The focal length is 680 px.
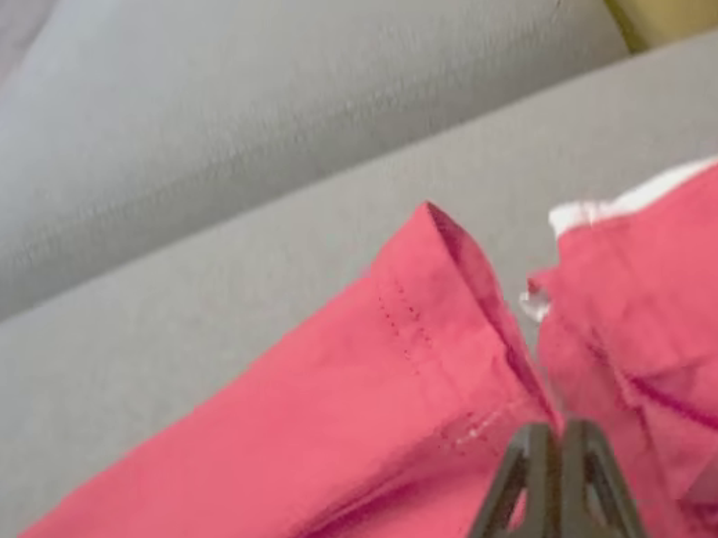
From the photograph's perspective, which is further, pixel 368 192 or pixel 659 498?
pixel 368 192

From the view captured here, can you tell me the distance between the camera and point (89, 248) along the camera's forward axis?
0.543m

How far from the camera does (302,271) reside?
0.996ft

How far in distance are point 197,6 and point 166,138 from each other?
16.0cm

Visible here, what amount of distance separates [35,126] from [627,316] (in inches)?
22.40

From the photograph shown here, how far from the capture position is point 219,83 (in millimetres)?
541

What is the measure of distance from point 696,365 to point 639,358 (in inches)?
0.70

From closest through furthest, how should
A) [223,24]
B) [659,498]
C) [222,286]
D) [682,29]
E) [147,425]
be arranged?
[659,498] → [147,425] → [222,286] → [682,29] → [223,24]

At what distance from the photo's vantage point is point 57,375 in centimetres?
32.7

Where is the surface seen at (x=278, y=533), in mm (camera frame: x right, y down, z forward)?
(-19, 60, 157)

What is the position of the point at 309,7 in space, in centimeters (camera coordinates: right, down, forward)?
(-3.1, -18.6, 55.6)

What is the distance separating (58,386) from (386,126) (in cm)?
25.9

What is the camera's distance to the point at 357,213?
324 mm

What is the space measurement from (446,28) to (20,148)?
13.37 inches

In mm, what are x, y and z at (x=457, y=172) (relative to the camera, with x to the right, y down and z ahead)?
(44, -43, 316)

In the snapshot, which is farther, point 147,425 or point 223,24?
point 223,24

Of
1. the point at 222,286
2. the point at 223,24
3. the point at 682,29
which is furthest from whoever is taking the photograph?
the point at 223,24

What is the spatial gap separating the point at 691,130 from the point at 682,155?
1.7 centimetres

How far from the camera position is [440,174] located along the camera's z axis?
32.1cm

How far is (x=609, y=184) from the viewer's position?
25.8 centimetres

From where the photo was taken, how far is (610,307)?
0.163m

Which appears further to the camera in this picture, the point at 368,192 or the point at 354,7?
the point at 354,7

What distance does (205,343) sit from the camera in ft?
0.959
